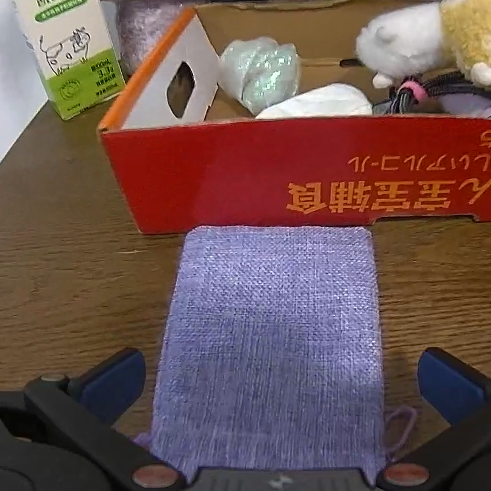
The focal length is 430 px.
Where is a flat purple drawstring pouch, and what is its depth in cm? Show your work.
Pixel: (273, 351)
Opposite edges: (161, 350), (382, 354)
Size in the image = √((382 − 161)² + (354 − 350)²) = 221 px
True size ≈ 9.7 cm
Depth = focal length × true size ÷ size in the image = 430 × 9.7 ÷ 221 = 18.9 cm
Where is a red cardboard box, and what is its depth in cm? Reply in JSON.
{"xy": [388, 190], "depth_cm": 20.9}
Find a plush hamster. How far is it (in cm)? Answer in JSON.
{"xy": [456, 34], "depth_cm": 22.9}
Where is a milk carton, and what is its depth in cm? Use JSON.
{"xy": [54, 6], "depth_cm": 29.5}
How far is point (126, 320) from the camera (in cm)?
20.3
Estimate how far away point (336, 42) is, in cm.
36.8
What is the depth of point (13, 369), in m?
0.185
